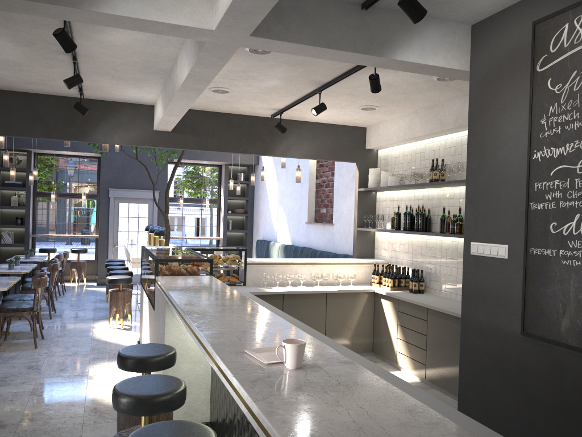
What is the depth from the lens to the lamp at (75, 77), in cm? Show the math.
Opposite edges: (73, 62), (82, 83)
Physical span across the line of sight ≈ 19.3 cm
Span in pixels = sqrt((82 - 73)^2 + (83 - 62)^2) = 23 px
Focal length ≈ 500 px
Distance from the camera = focal length * physical span / span in pixels = 500 * 19.3 / 23 = 419.6 cm
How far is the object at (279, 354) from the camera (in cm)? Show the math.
Opposite edges: (245, 350), (302, 361)
Physical span across the line of sight ≈ 22.8 cm
Span in pixels = sqrt((302 - 245)^2 + (361 - 350)^2) = 58 px
Distance from the camera = focal length * physical span / span in pixels = 500 * 22.8 / 58 = 196.6 cm
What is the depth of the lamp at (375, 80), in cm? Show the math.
Opposite edges: (374, 68), (378, 92)
Physical span across the line of sight ≈ 19.6 cm
Span in pixels = sqrt((378 - 374)^2 + (92 - 68)^2) = 24 px
Distance from the camera = focal length * physical span / span in pixels = 500 * 19.6 / 24 = 408.3 cm
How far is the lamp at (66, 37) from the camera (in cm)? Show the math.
Opposite edges: (59, 27), (70, 53)
Physical span across the line of sight ≈ 17.7 cm
Span in pixels = sqrt((70 - 59)^2 + (53 - 27)^2) = 28 px
Distance from the camera = focal length * physical span / span in pixels = 500 * 17.7 / 28 = 316.1 cm
